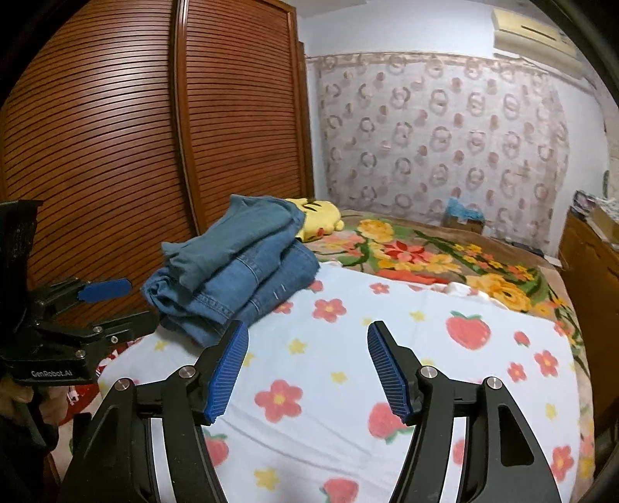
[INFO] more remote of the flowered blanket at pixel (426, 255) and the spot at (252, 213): the flowered blanket at pixel (426, 255)
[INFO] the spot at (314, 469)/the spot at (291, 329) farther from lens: the spot at (291, 329)
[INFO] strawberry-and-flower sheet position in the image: (348, 348)
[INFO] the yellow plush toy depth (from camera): 112.6 cm
